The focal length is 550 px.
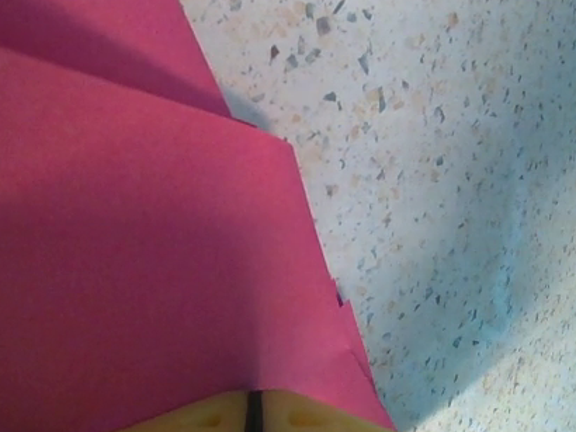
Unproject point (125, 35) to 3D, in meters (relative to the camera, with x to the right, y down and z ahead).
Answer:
(-0.019, -0.021, 0.063)

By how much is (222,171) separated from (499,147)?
9.4 cm

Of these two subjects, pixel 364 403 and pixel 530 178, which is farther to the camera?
pixel 530 178

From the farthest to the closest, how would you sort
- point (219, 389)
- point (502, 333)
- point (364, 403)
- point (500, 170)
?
point (502, 333) > point (500, 170) > point (364, 403) > point (219, 389)

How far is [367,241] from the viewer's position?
110mm

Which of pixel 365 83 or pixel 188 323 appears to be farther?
pixel 365 83

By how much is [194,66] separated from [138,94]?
1.0cm

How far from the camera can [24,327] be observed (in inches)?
2.36

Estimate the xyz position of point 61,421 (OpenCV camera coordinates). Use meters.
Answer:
(-0.028, 0.026, 0.066)

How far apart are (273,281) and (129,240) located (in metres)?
0.028

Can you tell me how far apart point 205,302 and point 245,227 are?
1.2cm

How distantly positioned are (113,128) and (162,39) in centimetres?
1.3

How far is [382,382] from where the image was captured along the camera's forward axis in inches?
4.99

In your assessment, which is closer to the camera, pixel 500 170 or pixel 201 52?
pixel 201 52

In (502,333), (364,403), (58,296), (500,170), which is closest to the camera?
(58,296)

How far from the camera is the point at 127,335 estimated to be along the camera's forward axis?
0.229 ft

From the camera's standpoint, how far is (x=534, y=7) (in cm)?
14.2

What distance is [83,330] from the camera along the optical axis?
0.214ft

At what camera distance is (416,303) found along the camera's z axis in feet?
0.428

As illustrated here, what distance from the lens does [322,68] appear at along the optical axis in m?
0.091

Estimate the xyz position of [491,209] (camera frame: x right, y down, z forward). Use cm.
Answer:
(5.3, -0.2, 14.8)

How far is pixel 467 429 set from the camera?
170mm

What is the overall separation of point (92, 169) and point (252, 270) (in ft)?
0.102
